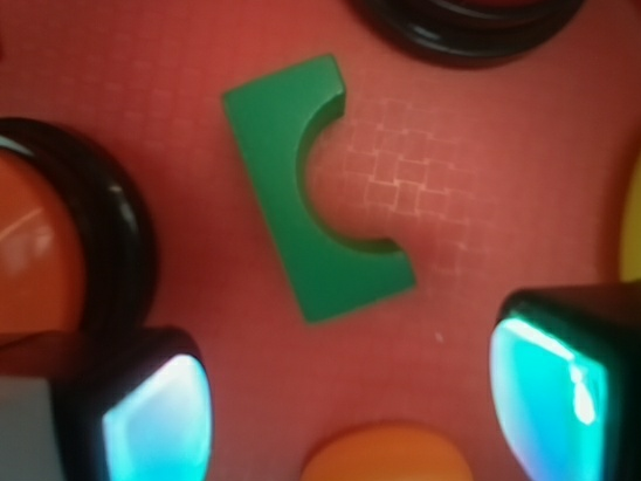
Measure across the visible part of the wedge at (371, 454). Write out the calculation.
Physical size: about 5.0 cm
Edge pixels: (311, 454), (462, 454)
Size in the image = 462 - 311 = 151 px
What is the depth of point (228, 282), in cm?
12.2
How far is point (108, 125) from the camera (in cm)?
11.7
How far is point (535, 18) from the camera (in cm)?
10.6
